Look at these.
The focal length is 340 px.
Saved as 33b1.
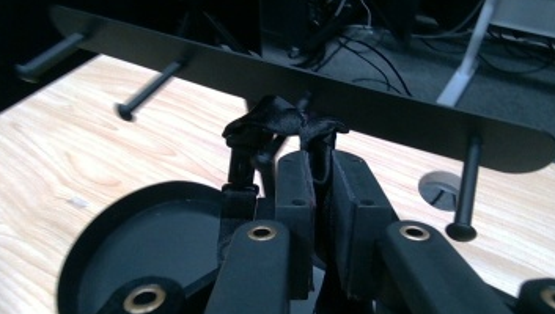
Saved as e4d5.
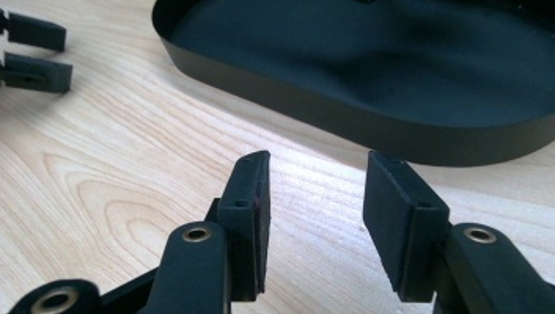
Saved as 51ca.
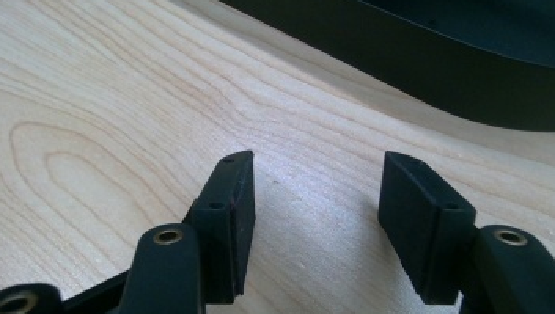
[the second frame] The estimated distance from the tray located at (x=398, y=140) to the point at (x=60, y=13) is 37.8 centimetres.
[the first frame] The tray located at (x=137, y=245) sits 31.0 centimetres from the camera.
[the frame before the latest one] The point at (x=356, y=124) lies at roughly 17.3 centimetres from the camera.
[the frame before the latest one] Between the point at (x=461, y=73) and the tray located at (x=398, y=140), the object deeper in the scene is the point at (x=461, y=73).
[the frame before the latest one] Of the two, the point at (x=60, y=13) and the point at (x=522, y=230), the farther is the point at (x=60, y=13).
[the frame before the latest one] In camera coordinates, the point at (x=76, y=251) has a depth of 18.0 centimetres.
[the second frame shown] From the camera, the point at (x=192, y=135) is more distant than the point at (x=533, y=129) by 7.3 centimetres.
